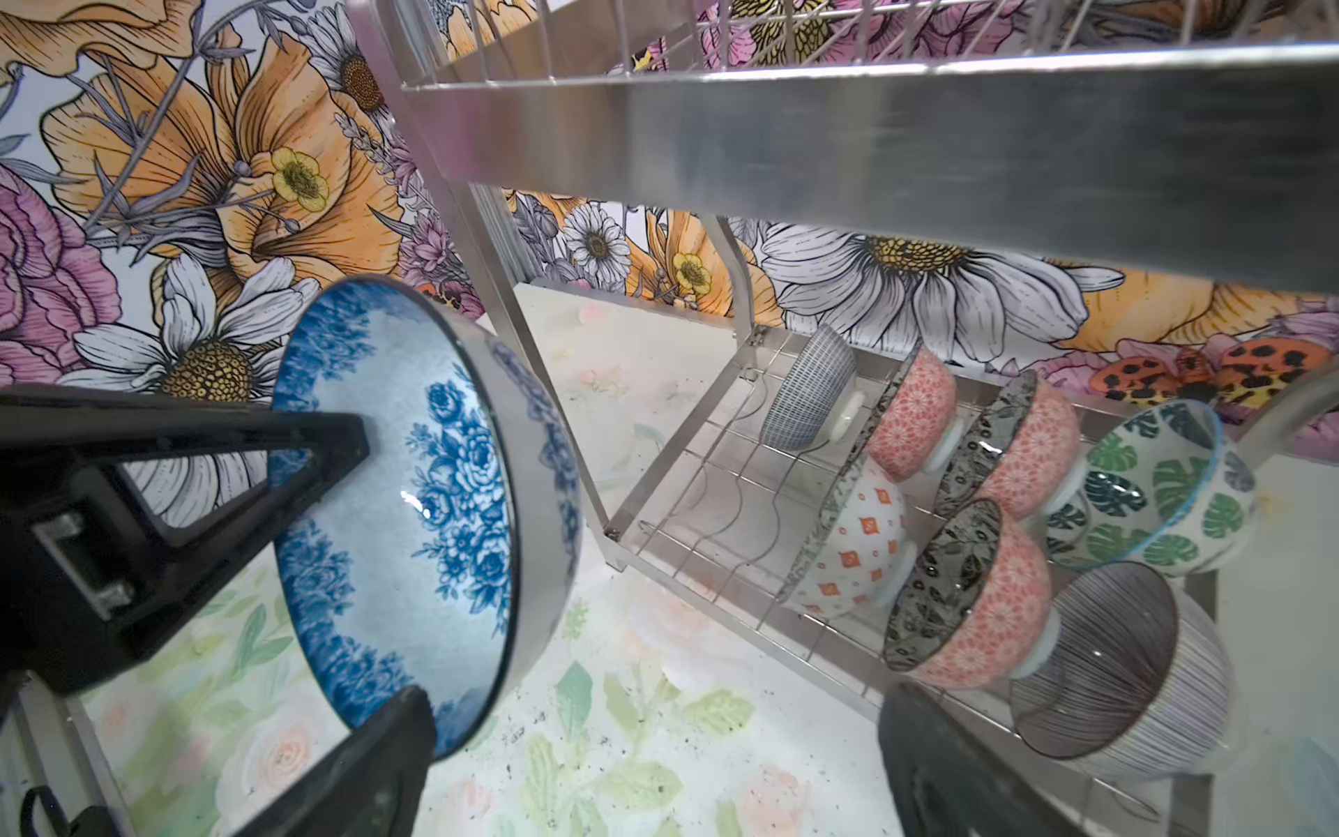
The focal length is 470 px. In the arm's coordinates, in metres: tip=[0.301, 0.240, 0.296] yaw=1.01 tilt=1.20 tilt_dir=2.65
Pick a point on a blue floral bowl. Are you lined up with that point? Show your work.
Blue floral bowl: at (405, 492)
Spot straight below the gripper: (739, 831)
Gap right in the picture ≈ -0.095 m
Gap up in the picture ≈ 0.077 m
Picture right, in the arm's axes = (cos(yaw), sin(yaw)) = (cos(1.01), sin(1.01)) = (0.532, 0.847)
Picture up, in the arm's axes = (-sin(yaw), cos(yaw)) = (-0.847, 0.532)
Move = gap right × picture right + gap up × picture up = -0.095 × (0.532, 0.847) + 0.077 × (-0.847, 0.532) = (-0.116, -0.040) m
Target = tip + move = (0.301, 0.240) + (-0.116, -0.040) = (0.185, 0.200) m
Distance to move = √((-0.116)² + (-0.040)²) = 0.123 m
Lined up (within 0.02 m)? 0.123 ≥ 0.02, so no
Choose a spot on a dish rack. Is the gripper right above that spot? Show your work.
Dish rack: at (942, 145)
Spot straight below the gripper: (739, 831)
Gap right in the picture ≈ 0.070 m
Gap up in the picture ≈ 0.073 m
Picture right, in the arm's axes = (cos(yaw), sin(yaw)) = (cos(1.01), sin(1.01)) = (0.532, 0.847)
Picture up, in the arm's axes = (-sin(yaw), cos(yaw)) = (-0.847, 0.532)
Move = gap right × picture right + gap up × picture up = 0.070 × (0.532, 0.847) + 0.073 × (-0.847, 0.532) = (-0.025, 0.098) m
Target = tip + move = (0.301, 0.240) + (-0.025, 0.098) = (0.276, 0.338) m
Distance to move = √((-0.025)² + 0.098²) = 0.101 m
Lined up (within 0.02 m)? 0.101 ≥ 0.02, so no
